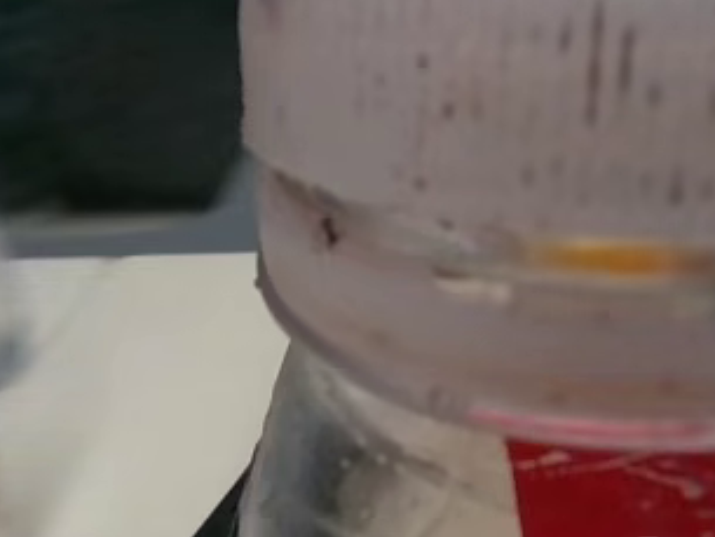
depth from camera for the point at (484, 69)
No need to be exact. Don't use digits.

six centimetres

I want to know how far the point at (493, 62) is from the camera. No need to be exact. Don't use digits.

six centimetres

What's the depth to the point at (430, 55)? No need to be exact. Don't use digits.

six centimetres

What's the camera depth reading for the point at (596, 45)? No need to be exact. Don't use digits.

six centimetres

